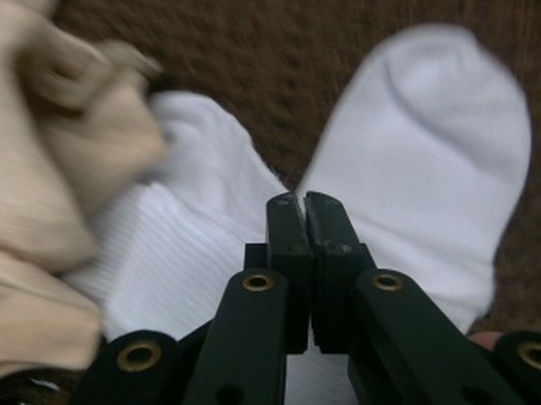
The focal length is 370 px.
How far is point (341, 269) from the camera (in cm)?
7.9
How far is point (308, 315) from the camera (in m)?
0.08
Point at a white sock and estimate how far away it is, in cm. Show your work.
Position in the image: (424, 152)
Edge pixels: (348, 90), (509, 216)
Apparent size = √((509 − 348)² + (216 − 90)²) = 204 px
Actual size ≈ 8.9 cm
Distance from the camera = focal length × actual size ÷ apparent size = 370 × 8.9 ÷ 204 = 16.1 cm
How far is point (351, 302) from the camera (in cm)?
7.6
